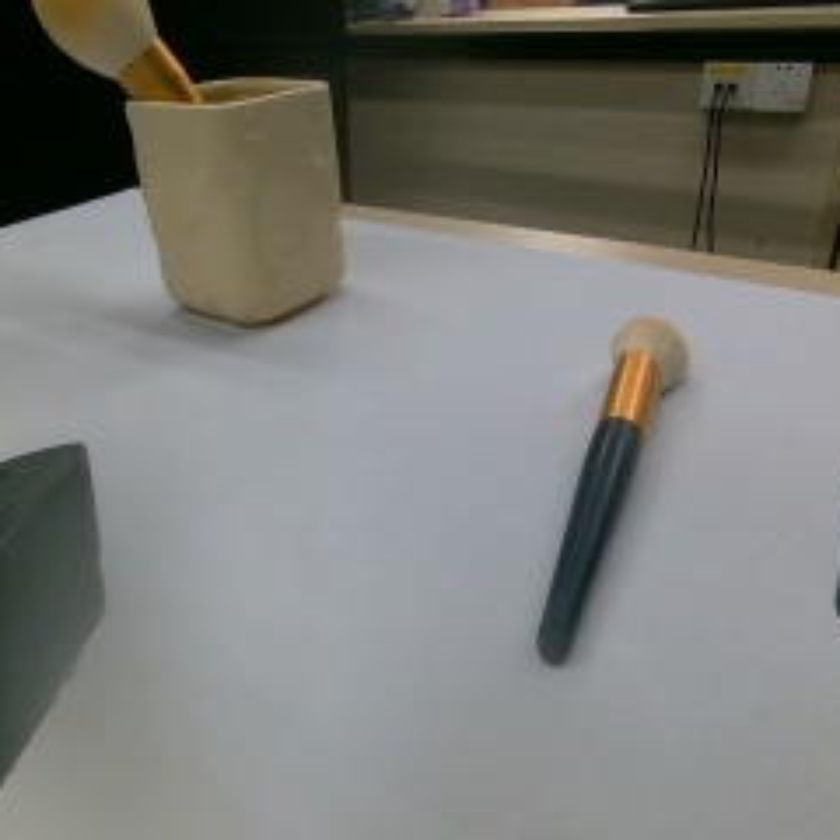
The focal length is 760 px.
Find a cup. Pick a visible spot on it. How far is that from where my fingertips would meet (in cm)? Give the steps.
Where the fingertips would meet: pixel (457, 463), depth: about 11.2 cm
Cup: pixel (236, 152), depth: about 34.2 cm
Forward = object depth - fingertip depth = 34.2 - 11.2 = 23.0 cm
Right of the fingertips: about -8.1 cm
Down from the fingertips: about -12.7 cm
Distance = sqrt(forward^2 + right^2 + down^2) = sqrt(23.0^2 + (-8.1)^2 + (-12.7)^2) = 27.5 cm
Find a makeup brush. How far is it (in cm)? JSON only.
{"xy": [117, 36], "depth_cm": 34.3}
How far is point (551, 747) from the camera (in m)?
0.171
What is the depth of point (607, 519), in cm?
22.4
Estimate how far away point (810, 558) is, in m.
0.219
